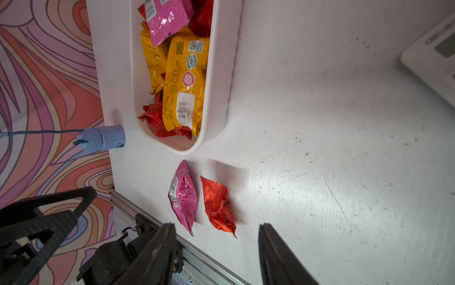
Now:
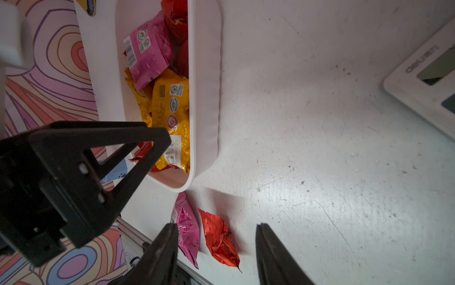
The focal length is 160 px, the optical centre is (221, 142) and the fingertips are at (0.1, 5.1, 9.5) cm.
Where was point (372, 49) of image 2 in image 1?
[395, 22]
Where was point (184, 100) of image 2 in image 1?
[202, 58]
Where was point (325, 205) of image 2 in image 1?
[326, 176]
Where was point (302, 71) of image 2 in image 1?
[322, 42]
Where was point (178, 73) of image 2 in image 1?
[196, 34]
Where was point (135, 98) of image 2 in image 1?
[145, 59]
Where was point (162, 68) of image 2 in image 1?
[181, 24]
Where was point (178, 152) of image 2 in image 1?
[191, 112]
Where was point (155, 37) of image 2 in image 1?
out of view
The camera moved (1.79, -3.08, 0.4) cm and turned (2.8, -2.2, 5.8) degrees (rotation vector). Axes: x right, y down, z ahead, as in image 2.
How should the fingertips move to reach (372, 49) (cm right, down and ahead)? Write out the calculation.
In image 1: (395, 22)
Lens distortion: small
Corrected for the turn = (395, 22) rotated by (-2.8, 2.2, -5.8) degrees = (389, 12)
Parallax in y = 12 - 49 = -37 px
Pixels from centre = 12 - 142 = -130 px
Depth = (focal length * move down - pixels from centre * move ahead) / parallax = (160 * (-3.08) - (-130) * 0.4) / (-37) = (-492.8 - (-52)) / (-37) = -440.8 / (-37) = 11.9 cm
Right of the camera ≈ 11.3 cm
Down from the camera ≈ -6.5 cm
Offset = (right, down, depth) - fingertips = (11.3, -6.5, 11.9) - (0.1, 5.1, 9.5) = (11.2, -11.6, 2.4) cm
Between the fingers? no
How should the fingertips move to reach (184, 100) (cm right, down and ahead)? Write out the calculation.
In image 1: (202, 58)
Lens distortion: small, but non-square pixels can throw off triangulation
Depth by eye ≈ 17.6 cm
Right of the camera ≈ -4.1 cm
Down from the camera ≈ -4.3 cm
Offset = (right, down, depth) - fingertips = (-4.1, -4.3, 17.6) - (0.1, 5.1, 9.5) = (-4.2, -9.4, 8.1) cm
Between the fingers? no
